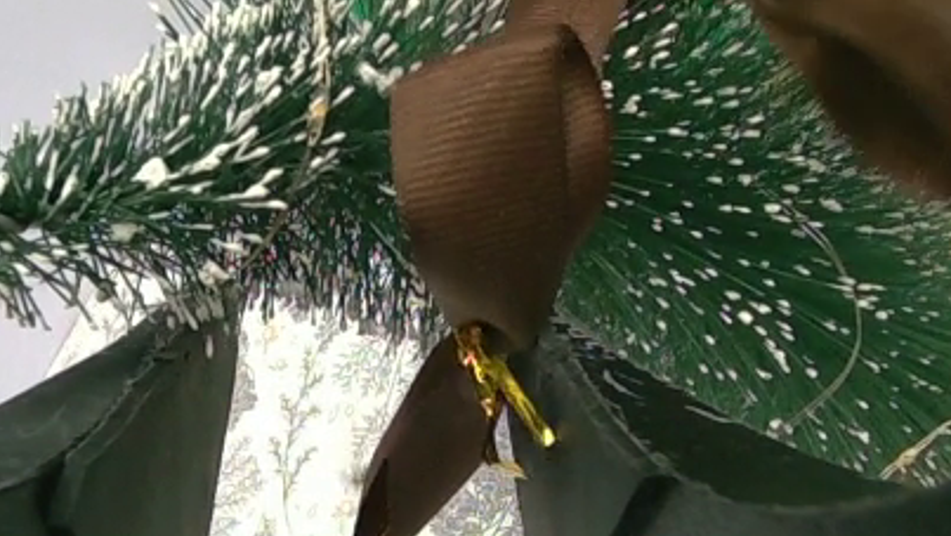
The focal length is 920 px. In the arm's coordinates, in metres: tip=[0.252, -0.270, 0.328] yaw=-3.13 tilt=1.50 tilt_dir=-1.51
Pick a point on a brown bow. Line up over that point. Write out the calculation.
Brown bow: at (501, 121)
Spot straight below the gripper: (364, 302)
Gap right in the picture ~ 0.042 m
Gap up in the picture ~ -0.003 m
Picture right, in the arm's axes = (cos(yaw), sin(yaw)) = (cos(-3.13), sin(-3.13)) = (-1.000, -0.012)
Picture up, in the arm's axes = (-sin(yaw), cos(yaw)) = (0.012, -1.000)
Move = gap right * picture right + gap up * picture up = 0.042 * (-1.000, -0.012) + (-0.003) * (0.012, -1.000) = (-0.042, 0.002) m
Goal = tip + move = (0.252, -0.270) + (-0.042, 0.002) = (0.210, -0.268) m
Distance to move = sqrt((-0.042)**2 + 0.002**2) = 0.042 m
Lined up before moving (within 0.02 m)? 0.042 >= 0.02, so no
